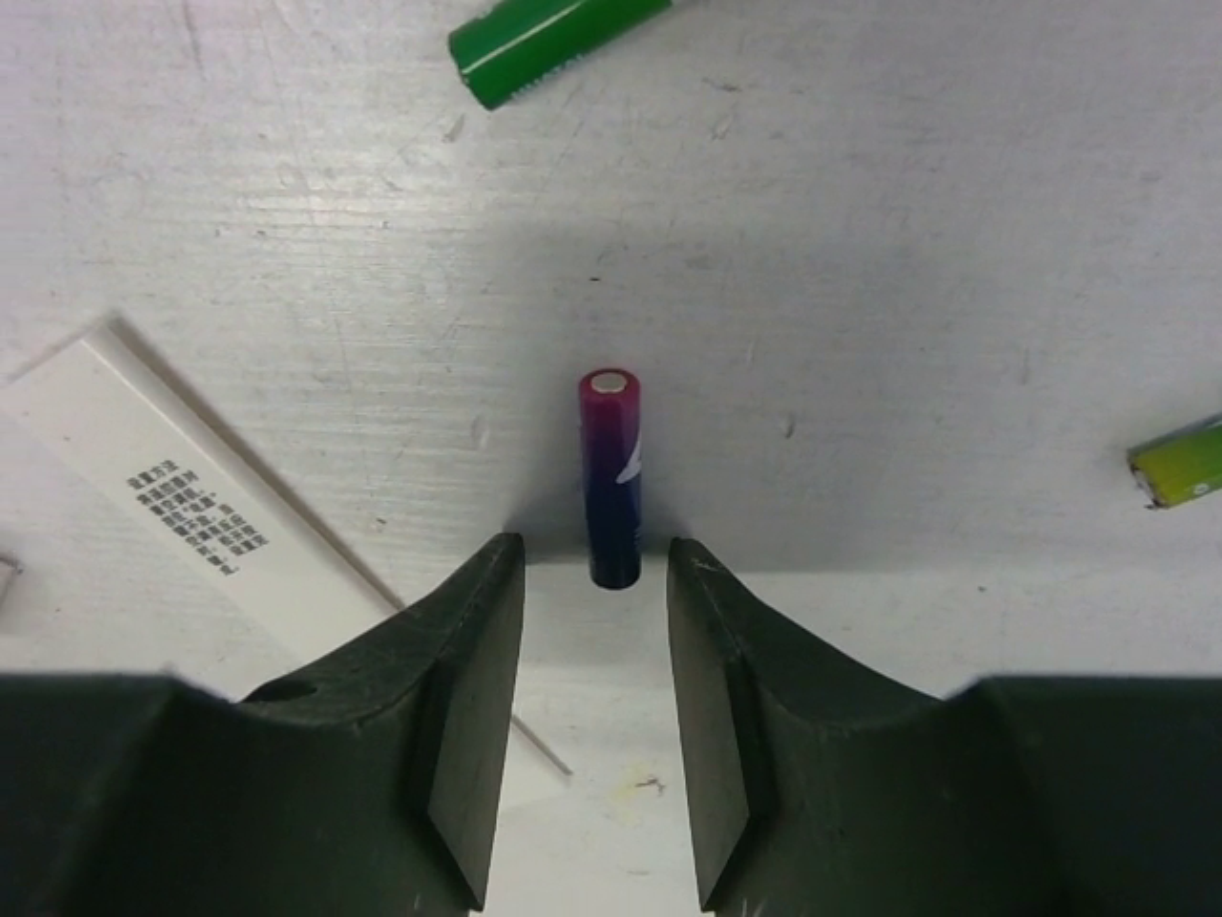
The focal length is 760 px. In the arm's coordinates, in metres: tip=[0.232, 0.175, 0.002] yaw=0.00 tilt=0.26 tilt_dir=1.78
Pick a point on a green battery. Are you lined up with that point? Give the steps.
Green battery: at (1177, 467)
Where the gripper would land: (592, 550)
Error right in the picture ~ 0.098 m
Error up in the picture ~ 0.029 m
Picture right, in the arm's axes = (cos(yaw), sin(yaw)) = (cos(0.00), sin(0.00)) = (1.000, 0.000)
Picture up, in the arm's axes = (-sin(yaw), cos(yaw)) = (0.000, 1.000)
Move = error right * picture right + error up * picture up = 0.098 * (1.000, 0.000) + 0.029 * (0.000, 1.000) = (0.098, 0.029) m
New position = tip + move = (0.232, 0.175) + (0.098, 0.029) = (0.330, 0.204) m
Distance to move = sqrt(0.098**2 + 0.029**2) = 0.102 m
Lined up (within 0.02 m)? 0.102 >= 0.02, so no
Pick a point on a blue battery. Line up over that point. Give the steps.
Blue battery: at (608, 392)
Where the gripper would land: (592, 550)
Error right in the picture ~ 0.003 m
Error up in the picture ~ 0.039 m
Picture right, in the arm's axes = (cos(yaw), sin(yaw)) = (cos(0.00), sin(0.00)) = (1.000, 0.000)
Picture up, in the arm's axes = (-sin(yaw), cos(yaw)) = (0.000, 1.000)
Move = error right * picture right + error up * picture up = 0.003 * (1.000, 0.000) + 0.039 * (0.000, 1.000) = (0.003, 0.039) m
New position = tip + move = (0.232, 0.175) + (0.003, 0.039) = (0.235, 0.214) m
Distance to move = sqrt(0.003**2 + 0.039**2) = 0.039 m
Lined up already (within 0.02 m)? 0.039 >= 0.02, so no
